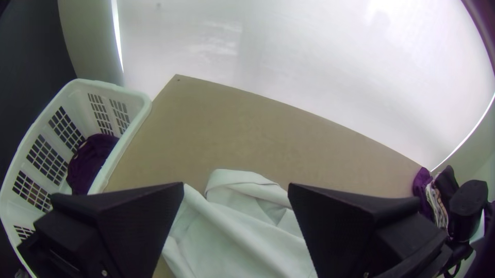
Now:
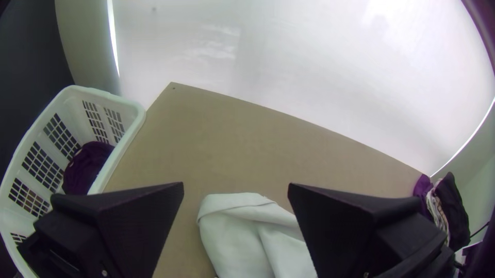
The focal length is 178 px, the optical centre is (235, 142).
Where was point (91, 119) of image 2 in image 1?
[96, 111]
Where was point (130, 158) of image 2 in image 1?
[137, 145]
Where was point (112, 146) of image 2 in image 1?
[117, 138]
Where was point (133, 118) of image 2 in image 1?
[139, 108]
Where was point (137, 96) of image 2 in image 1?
[142, 86]
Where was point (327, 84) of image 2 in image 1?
[326, 76]
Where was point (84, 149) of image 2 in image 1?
[89, 142]
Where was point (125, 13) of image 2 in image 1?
[130, 9]
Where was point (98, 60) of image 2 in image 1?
[102, 55]
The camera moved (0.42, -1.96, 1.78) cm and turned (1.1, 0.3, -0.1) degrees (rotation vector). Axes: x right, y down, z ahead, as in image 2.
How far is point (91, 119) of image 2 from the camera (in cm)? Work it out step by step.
Match in image 1: (96, 111)
Lens distortion: too large to triangulate
Depth: about 45.1 cm
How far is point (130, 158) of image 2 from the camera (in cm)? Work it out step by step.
Match in image 1: (137, 145)
Lens distortion: too large to triangulate
Depth: about 30.6 cm
